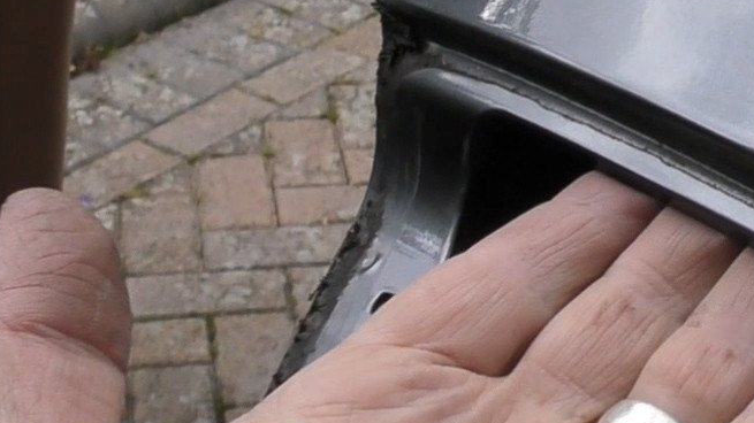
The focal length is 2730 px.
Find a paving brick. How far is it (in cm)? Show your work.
Position in the image: (204, 293)
Edge pixels: (132, 295), (283, 289)
Size in pixels = √((283 − 132)² + (295 − 289)²) = 151 px
True size ≈ 17.0 cm
Distance from the camera = focal length × true size ÷ size in pixels = 2730 × 17.0 ÷ 151 = 307.4 cm
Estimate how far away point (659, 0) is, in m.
1.878
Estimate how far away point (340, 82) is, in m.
3.551
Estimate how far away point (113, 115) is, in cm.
338.6
